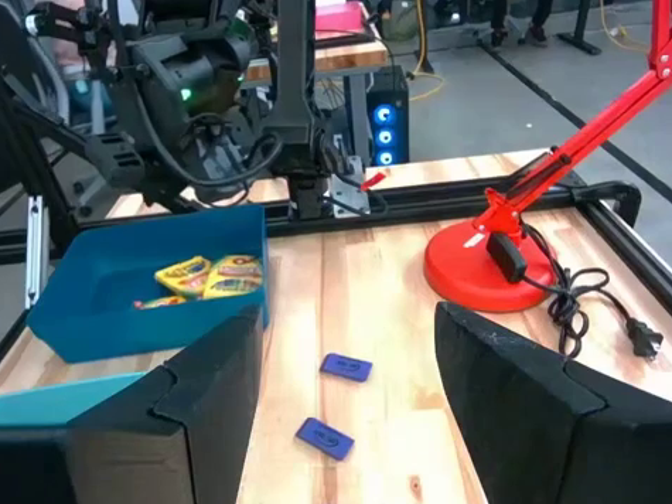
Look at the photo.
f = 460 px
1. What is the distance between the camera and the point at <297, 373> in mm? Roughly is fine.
459
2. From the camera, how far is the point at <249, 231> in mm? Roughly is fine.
614
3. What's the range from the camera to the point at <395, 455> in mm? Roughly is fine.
381
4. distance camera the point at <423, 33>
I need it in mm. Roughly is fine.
4611
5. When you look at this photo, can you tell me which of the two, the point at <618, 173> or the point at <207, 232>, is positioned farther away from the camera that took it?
point at <618, 173>
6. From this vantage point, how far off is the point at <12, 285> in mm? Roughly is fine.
2137
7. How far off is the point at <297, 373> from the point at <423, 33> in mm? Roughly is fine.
4832
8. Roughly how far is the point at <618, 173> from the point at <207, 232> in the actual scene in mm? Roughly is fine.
2422
